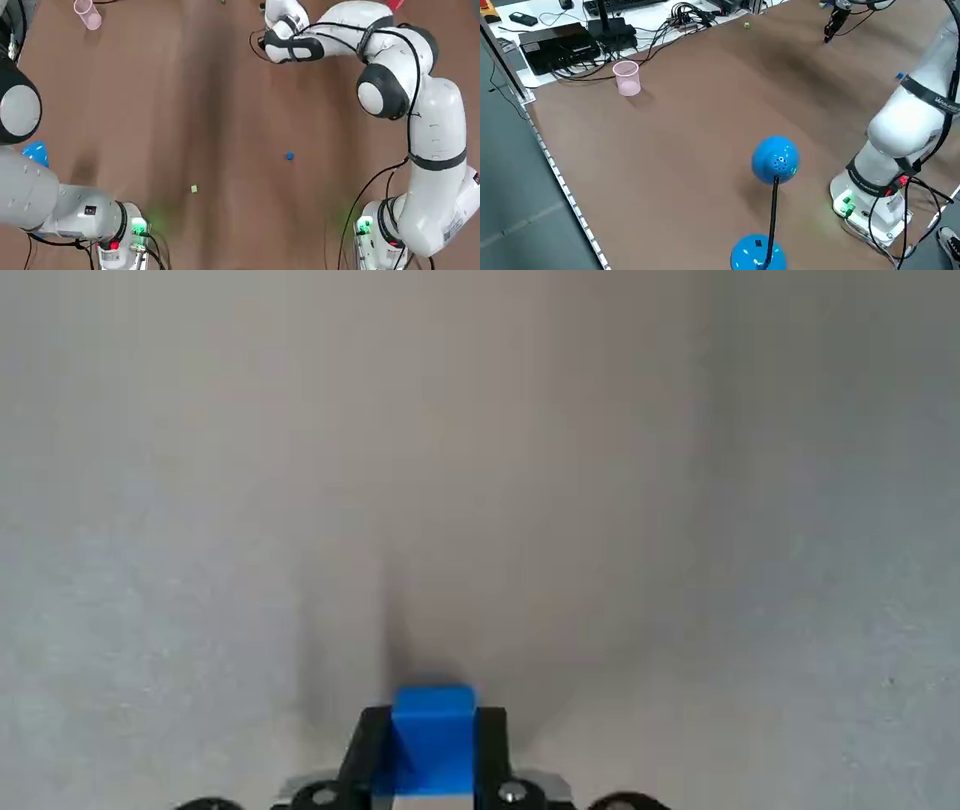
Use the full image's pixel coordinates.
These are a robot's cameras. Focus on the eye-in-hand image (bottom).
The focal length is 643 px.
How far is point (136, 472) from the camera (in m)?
0.166
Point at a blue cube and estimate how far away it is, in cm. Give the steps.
Location: (434, 726)
Edges: (433, 686), (433, 794)
Size in the image = 794 − 686 = 108 px
Physical size ≈ 2.4 cm
Depth = focal length × physical size ÷ size in the image = 643 × 2.4 ÷ 108 = 14.3 cm
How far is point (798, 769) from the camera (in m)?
0.172
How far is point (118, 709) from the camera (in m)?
0.166
